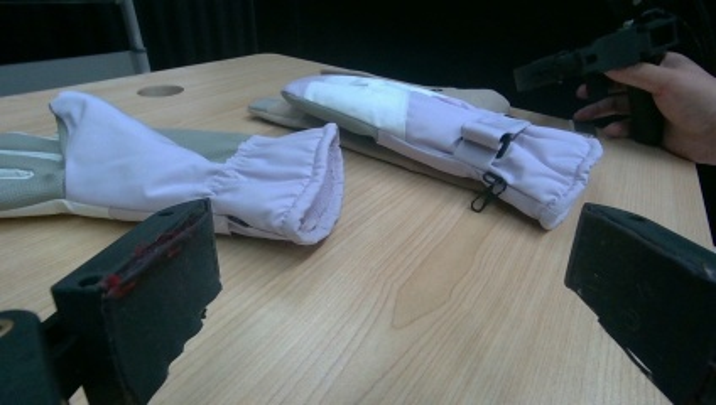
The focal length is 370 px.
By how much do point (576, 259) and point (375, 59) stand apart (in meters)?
0.594

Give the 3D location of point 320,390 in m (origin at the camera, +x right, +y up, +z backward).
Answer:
(-0.014, -0.070, -0.135)

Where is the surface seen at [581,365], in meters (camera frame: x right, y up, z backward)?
(0.092, -0.067, -0.150)

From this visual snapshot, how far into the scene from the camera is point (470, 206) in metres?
0.249

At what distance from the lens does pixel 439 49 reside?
553 mm

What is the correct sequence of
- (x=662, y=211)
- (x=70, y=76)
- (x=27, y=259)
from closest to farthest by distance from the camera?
1. (x=27, y=259)
2. (x=662, y=211)
3. (x=70, y=76)

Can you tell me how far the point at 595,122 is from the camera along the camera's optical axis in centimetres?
41.0

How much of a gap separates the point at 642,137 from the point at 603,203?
6.16 inches

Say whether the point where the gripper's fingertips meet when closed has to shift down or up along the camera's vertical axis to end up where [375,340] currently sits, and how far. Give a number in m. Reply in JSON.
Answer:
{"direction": "down", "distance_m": 0.051}

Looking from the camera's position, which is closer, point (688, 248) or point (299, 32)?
point (688, 248)

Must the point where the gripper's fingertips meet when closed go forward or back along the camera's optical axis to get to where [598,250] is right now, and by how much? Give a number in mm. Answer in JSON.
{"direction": "back", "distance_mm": 34}

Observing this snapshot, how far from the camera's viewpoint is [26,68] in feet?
3.926

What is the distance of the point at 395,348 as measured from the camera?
0.152 meters

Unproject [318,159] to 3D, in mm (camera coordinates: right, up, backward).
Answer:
(-22, 24, -207)

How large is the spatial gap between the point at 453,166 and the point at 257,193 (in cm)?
13.5

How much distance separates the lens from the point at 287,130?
343 mm

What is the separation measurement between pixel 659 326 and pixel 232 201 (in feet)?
0.571

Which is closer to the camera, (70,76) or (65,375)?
(65,375)

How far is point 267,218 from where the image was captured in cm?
18.2

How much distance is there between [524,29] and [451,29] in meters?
0.101

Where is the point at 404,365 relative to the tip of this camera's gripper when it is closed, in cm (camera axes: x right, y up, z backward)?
(0.9, -5.7, -3.3)

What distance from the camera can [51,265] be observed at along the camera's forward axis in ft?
0.590

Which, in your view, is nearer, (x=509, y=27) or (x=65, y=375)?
(x=65, y=375)

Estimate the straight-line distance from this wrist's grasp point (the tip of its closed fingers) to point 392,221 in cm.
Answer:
11.6

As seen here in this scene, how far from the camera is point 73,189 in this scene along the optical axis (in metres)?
0.198

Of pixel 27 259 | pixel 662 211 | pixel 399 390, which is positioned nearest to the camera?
pixel 399 390

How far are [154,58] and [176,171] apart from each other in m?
1.444
